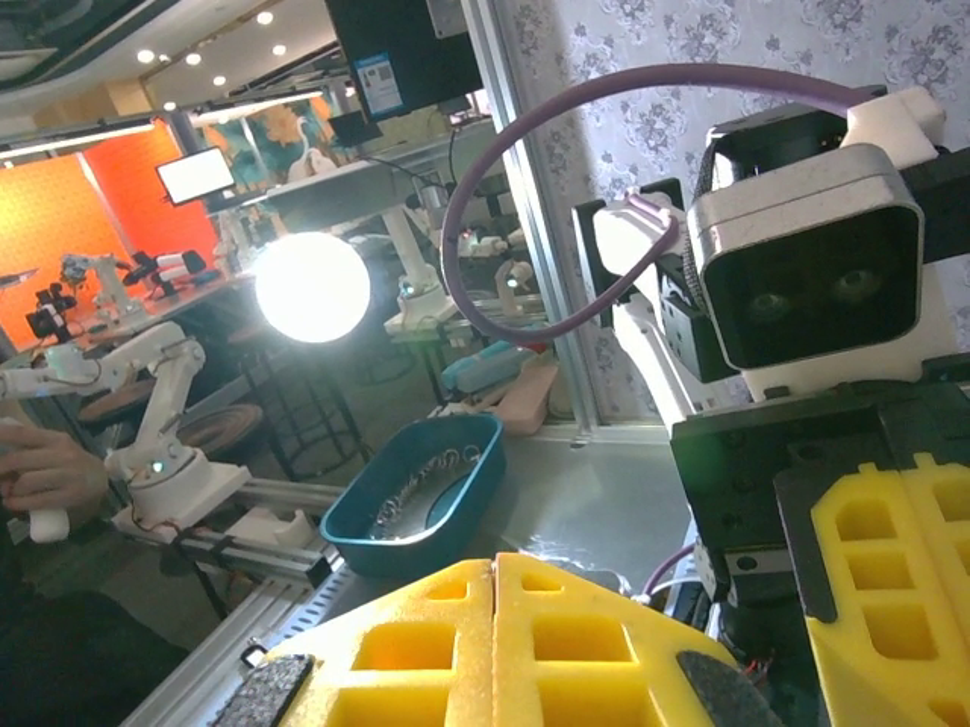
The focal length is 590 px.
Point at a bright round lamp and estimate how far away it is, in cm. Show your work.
Pixel: (311, 285)
Endpoints: (255, 287), (370, 287)
Size in pixels = 370 − 255 = 115 px
True size ≈ 13.8 cm
Depth = focal length × true size / size in pixels = 590 × 13.8 / 115 = 70.8 cm
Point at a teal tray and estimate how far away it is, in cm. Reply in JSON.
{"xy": [432, 492], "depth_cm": 75.3}
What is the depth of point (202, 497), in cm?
84.4
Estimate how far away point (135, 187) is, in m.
3.755
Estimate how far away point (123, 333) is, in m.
2.614
